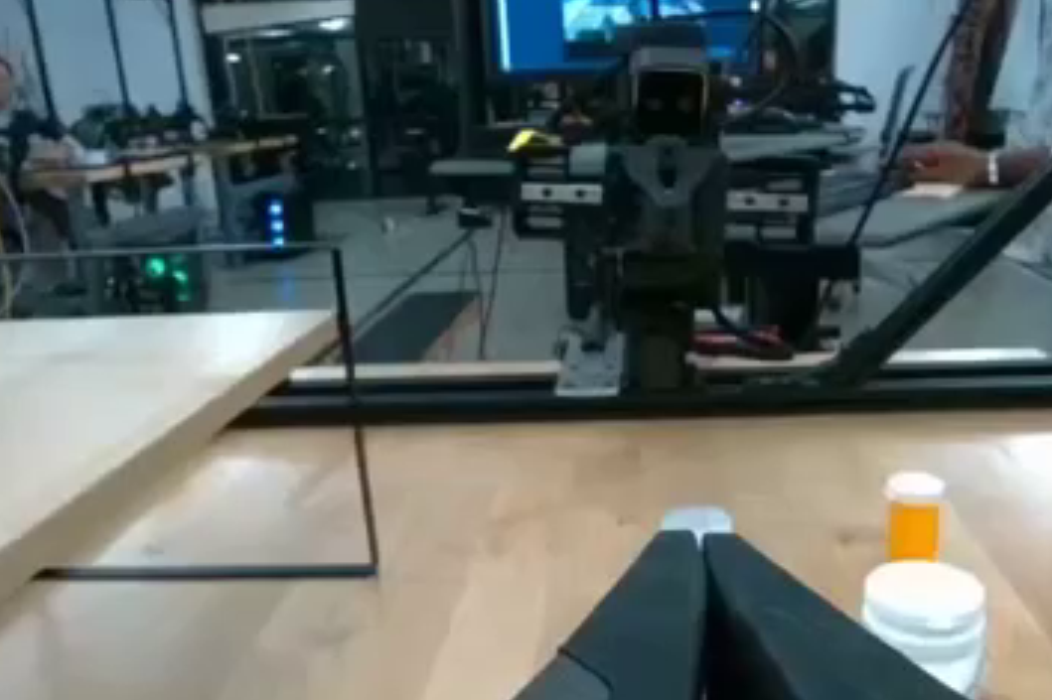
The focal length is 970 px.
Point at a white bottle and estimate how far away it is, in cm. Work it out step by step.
Pixel: (928, 615)
Edge pixels: (873, 569), (985, 649)
Size in the image = sqrt((985 - 873)^2 + (649 - 569)^2) = 138 px
Real size: about 4.3 cm
Depth = focal length * real size / size in the image = 970 * 4.3 / 138 = 30.2 cm
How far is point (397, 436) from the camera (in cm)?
73.4
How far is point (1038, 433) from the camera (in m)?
0.684
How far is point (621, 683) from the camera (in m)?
0.070
